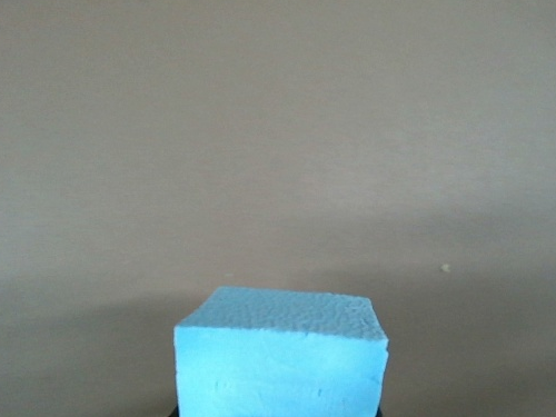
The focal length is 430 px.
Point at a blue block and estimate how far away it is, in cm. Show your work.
Position in the image: (281, 368)
Edge pixels: (178, 403), (378, 403)
Size in pixels = 378 − 178 = 200 px
Real size ≈ 5.2 cm
Depth = focal length × real size / size in pixels = 430 × 5.2 / 200 = 11.2 cm
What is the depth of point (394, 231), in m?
0.291
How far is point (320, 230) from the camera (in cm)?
28.2
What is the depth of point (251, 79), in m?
0.269
